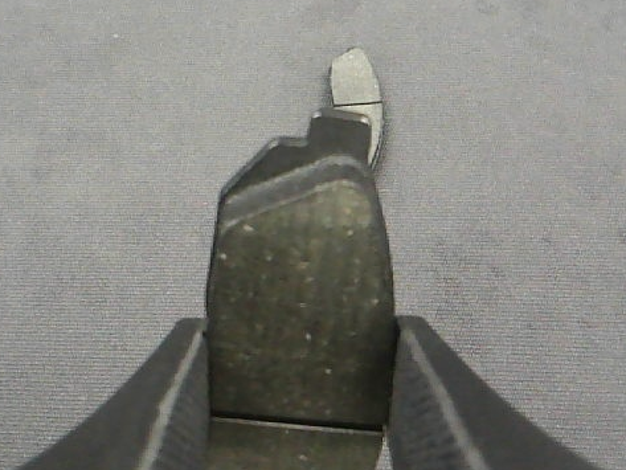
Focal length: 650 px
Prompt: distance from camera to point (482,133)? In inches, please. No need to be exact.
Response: 17 in.

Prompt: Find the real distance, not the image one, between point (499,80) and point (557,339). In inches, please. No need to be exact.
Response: 7 in.

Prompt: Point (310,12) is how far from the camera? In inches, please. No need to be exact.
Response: 19 in.

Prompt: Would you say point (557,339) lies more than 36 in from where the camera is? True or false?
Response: False.

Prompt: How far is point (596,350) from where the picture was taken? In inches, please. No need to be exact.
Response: 15 in.

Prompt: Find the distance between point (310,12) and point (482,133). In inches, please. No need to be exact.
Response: 6 in.

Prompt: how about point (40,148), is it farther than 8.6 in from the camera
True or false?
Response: True.

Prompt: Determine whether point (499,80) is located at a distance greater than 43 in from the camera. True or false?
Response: False.

